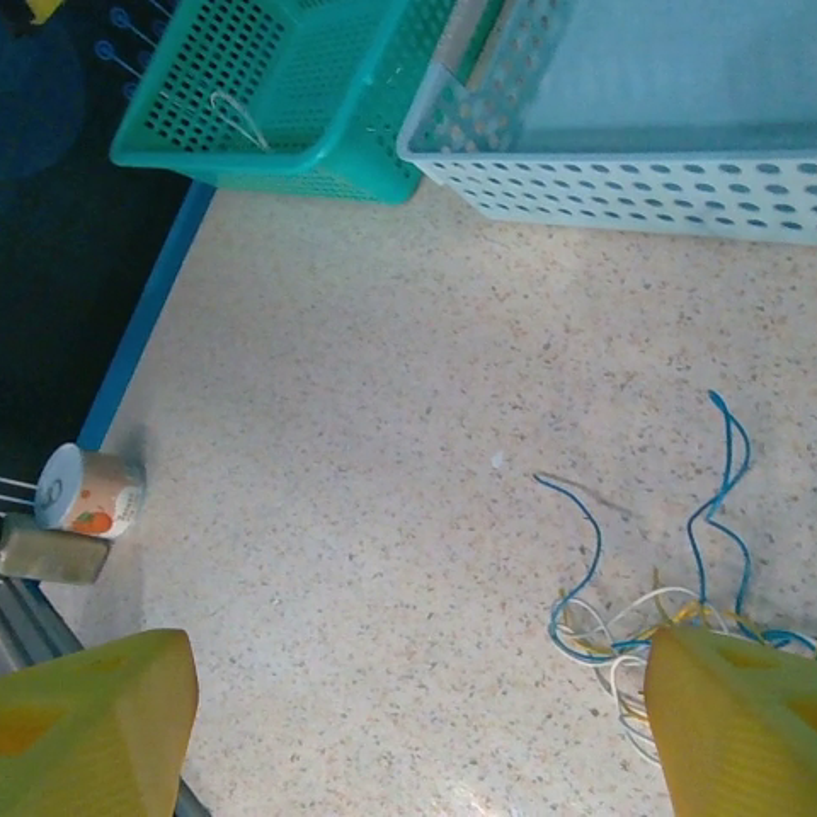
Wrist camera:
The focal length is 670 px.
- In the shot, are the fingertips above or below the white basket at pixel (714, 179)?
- below
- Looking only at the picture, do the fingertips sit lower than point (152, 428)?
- yes
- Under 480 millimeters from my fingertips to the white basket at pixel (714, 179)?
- yes
